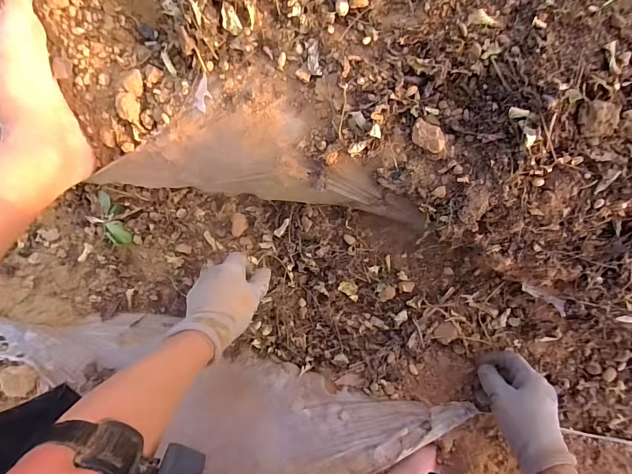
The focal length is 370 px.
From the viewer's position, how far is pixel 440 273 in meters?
0.512

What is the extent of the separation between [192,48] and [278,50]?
8.4cm

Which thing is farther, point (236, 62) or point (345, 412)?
point (345, 412)

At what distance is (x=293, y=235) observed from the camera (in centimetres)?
52.1

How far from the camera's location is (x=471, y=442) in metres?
0.481

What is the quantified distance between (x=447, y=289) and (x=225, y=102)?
373 mm

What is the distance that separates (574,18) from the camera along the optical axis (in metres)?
0.316

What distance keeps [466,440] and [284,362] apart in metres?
0.271

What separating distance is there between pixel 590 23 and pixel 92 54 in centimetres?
50.3

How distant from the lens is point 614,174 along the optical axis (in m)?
0.327

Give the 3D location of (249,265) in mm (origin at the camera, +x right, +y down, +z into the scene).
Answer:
(-90, 39, 518)

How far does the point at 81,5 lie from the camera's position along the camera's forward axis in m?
0.415

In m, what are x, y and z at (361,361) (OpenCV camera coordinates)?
(0.067, 0.179, 0.535)

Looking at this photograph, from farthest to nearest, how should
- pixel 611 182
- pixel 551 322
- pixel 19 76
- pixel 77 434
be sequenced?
pixel 551 322
pixel 19 76
pixel 611 182
pixel 77 434

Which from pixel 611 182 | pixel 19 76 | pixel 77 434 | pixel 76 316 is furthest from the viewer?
pixel 76 316

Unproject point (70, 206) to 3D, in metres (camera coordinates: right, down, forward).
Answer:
(-0.382, -0.047, 0.607)

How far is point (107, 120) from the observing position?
45.0cm

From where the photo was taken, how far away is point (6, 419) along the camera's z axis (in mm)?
338

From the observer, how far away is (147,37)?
0.437m

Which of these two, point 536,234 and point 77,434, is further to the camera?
point 536,234

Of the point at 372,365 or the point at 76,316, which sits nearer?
the point at 372,365

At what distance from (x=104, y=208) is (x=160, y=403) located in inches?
13.70

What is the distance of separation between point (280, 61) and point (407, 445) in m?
0.476
